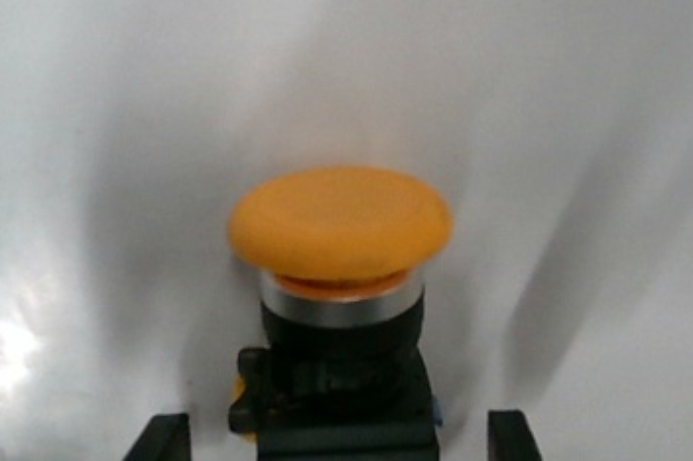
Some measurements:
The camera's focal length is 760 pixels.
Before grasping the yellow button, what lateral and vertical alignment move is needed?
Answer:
Right: 0.003 m / up: 0.052 m.
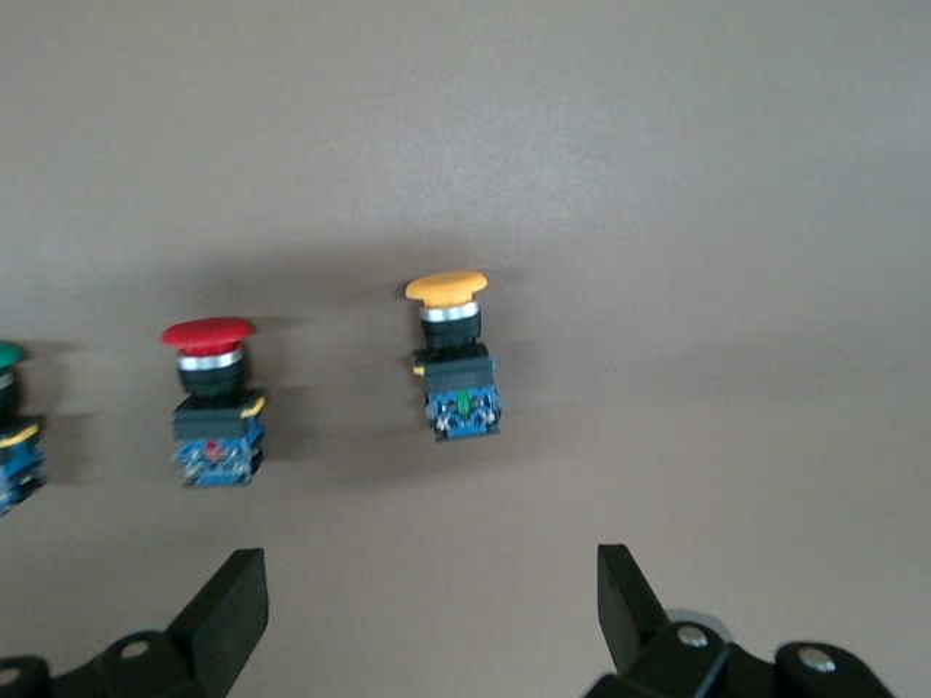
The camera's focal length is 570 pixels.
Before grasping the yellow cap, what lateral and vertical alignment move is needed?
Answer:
Right: 0.002 m / up: 0.076 m.
